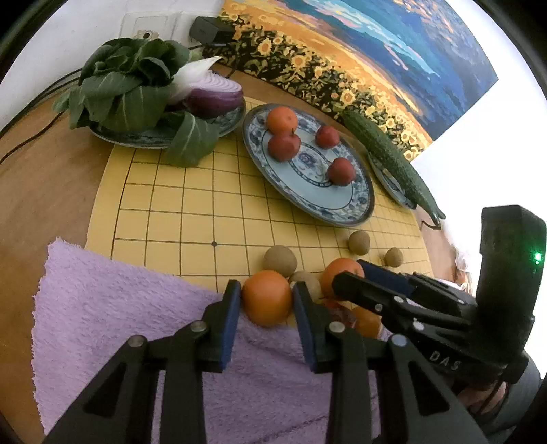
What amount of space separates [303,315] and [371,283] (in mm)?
63

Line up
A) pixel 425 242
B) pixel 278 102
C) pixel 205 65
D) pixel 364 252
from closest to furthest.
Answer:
pixel 205 65
pixel 364 252
pixel 278 102
pixel 425 242

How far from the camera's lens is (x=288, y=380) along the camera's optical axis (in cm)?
11.1

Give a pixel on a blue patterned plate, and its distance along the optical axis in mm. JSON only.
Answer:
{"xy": [355, 208], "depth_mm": 217}

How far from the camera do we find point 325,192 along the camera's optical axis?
0.697ft

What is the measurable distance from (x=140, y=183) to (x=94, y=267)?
72 mm

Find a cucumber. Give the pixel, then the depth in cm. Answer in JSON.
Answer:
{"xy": [390, 157], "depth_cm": 27.7}

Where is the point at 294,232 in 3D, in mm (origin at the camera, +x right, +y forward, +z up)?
(26, 177, 0)

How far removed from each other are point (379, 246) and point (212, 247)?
196 millimetres

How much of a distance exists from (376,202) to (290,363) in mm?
247

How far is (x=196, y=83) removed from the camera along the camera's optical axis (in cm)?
13.1

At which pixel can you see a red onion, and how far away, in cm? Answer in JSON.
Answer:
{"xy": [212, 95], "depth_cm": 13.5}

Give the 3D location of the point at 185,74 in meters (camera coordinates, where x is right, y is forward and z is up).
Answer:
(-0.066, 0.129, 0.133)

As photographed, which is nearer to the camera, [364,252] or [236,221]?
[236,221]

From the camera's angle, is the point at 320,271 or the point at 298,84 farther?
the point at 298,84

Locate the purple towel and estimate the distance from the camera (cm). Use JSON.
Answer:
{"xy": [119, 307], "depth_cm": 9.2}

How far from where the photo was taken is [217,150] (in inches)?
7.07

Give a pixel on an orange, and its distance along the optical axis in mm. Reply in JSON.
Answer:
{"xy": [267, 297], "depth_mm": 112}

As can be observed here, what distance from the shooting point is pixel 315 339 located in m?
0.072

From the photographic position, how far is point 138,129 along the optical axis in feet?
0.397

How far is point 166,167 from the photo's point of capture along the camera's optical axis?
0.492 feet

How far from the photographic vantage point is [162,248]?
0.125 meters
